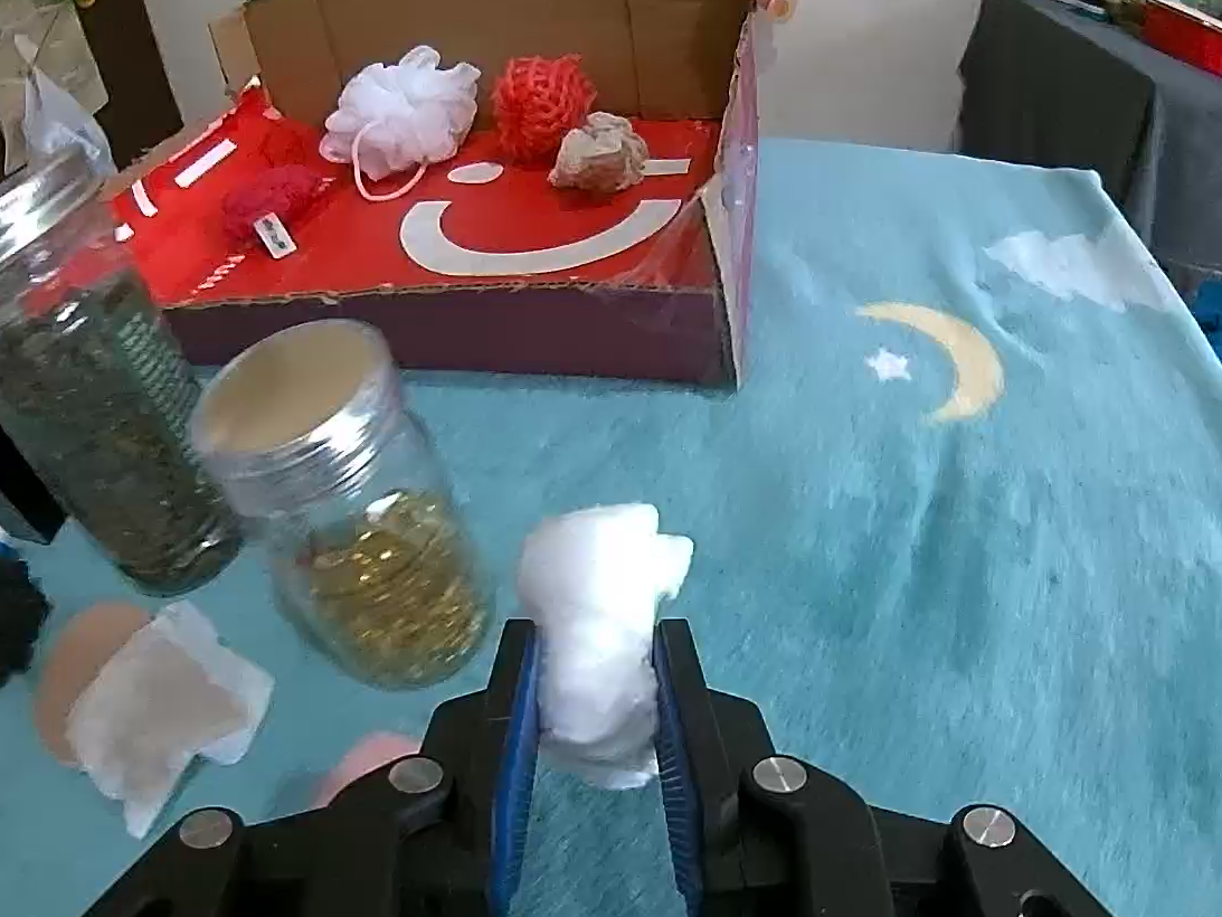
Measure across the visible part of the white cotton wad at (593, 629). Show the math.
True size ≈ 4.8 cm
Edges: (570, 771), (615, 505)
Apparent size = √((615 − 570)² + (771 − 505)²) = 270 px
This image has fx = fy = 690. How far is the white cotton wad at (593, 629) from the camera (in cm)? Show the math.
Depth = focal length × true size ÷ apparent size = 690 × 4.8 ÷ 270 = 12.3 cm
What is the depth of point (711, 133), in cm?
36.3
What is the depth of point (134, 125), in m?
1.27
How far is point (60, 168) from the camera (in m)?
0.11
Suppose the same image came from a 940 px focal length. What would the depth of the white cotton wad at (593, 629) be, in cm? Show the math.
Depth = focal length × true size ÷ apparent size = 940 × 4.8 ÷ 270 = 16.7 cm
